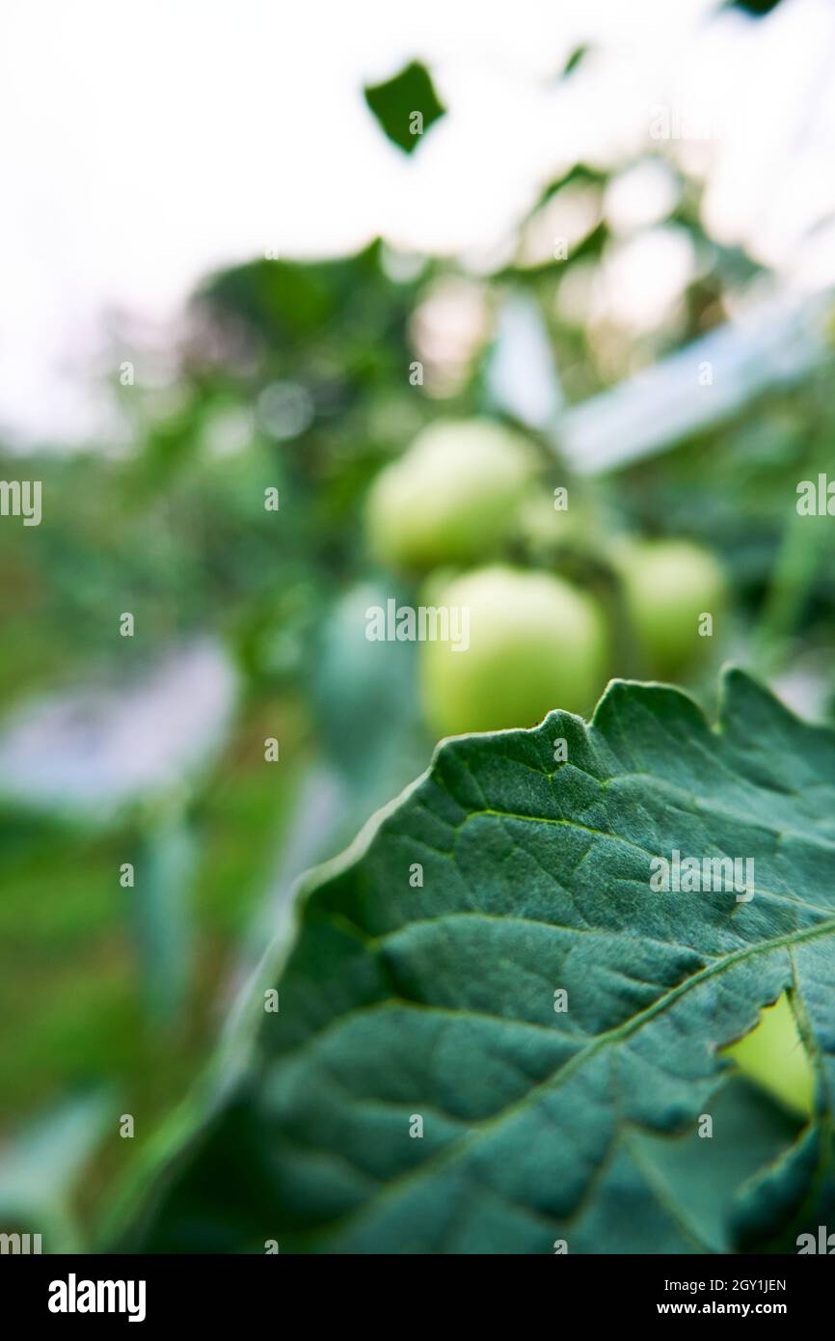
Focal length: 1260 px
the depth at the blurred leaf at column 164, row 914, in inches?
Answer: 20.5
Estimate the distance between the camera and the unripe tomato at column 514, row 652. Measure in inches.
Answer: 14.3
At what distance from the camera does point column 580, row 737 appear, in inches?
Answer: 8.3
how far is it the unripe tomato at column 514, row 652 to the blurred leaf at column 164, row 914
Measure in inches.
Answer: 9.0
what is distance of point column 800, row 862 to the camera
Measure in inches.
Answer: 8.9
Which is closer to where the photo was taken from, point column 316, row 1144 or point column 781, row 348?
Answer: point column 316, row 1144
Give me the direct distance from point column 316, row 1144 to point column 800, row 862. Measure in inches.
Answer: 3.9
